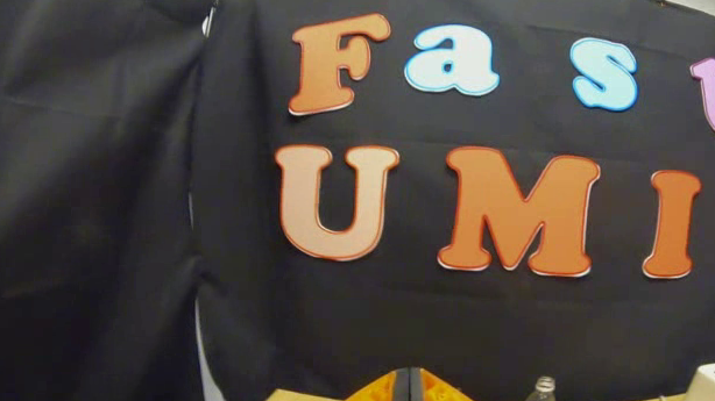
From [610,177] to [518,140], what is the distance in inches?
9.77

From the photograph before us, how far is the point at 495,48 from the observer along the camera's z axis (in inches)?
32.58

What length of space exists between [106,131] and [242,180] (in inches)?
15.89

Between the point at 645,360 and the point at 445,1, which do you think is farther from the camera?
the point at 445,1

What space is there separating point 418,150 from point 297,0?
645 millimetres

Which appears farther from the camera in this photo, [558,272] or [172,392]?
[172,392]

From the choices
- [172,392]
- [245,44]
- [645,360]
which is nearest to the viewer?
[645,360]

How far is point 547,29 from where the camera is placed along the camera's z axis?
0.791 metres

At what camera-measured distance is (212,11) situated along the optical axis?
1012mm

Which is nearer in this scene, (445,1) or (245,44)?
(445,1)

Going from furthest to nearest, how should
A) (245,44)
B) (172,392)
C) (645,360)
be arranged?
(245,44) → (172,392) → (645,360)

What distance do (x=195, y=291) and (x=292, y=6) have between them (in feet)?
3.189

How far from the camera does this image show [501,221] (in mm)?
784

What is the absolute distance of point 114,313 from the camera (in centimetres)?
70.6

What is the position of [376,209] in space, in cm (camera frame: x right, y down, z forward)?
(4.4, 2.5, 86.6)

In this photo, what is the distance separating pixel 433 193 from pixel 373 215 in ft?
0.500

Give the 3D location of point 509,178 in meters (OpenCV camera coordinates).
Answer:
(0.339, -0.060, 0.785)

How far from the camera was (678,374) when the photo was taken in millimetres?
615

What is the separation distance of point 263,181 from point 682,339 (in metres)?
1.238

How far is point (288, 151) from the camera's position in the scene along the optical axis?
0.930 m

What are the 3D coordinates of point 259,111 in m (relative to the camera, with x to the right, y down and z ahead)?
(-0.275, -0.280, 0.978)

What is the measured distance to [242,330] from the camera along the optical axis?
98.1 centimetres

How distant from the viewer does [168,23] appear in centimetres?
85.5
